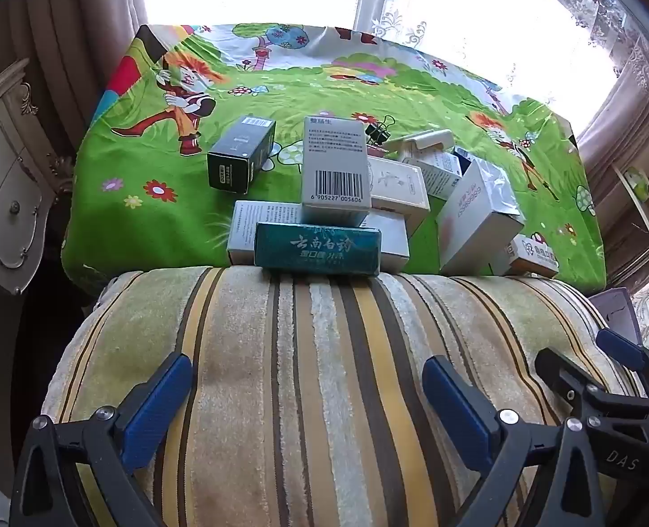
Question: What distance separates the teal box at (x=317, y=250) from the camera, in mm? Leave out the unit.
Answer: 152

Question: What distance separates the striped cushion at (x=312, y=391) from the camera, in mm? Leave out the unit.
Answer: 101

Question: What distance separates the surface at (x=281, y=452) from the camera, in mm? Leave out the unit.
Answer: 80

